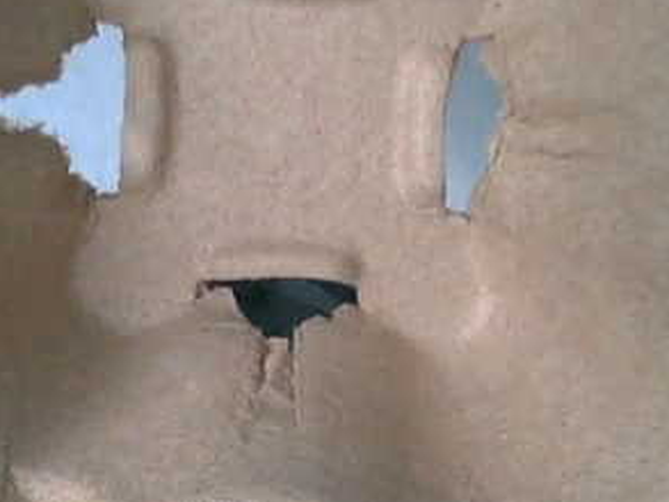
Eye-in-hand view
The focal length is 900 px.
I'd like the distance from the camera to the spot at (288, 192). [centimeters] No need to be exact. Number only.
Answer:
12
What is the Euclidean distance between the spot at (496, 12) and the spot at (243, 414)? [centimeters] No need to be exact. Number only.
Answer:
6
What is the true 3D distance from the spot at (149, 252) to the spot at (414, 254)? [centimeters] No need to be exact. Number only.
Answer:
4
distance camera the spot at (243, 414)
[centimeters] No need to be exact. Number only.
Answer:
10
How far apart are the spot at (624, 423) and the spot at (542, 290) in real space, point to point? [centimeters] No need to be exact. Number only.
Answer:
2
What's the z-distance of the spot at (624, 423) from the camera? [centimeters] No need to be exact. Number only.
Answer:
9
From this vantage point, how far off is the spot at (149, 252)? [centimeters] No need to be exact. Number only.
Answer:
12
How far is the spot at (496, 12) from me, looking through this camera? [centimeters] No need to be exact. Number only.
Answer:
11
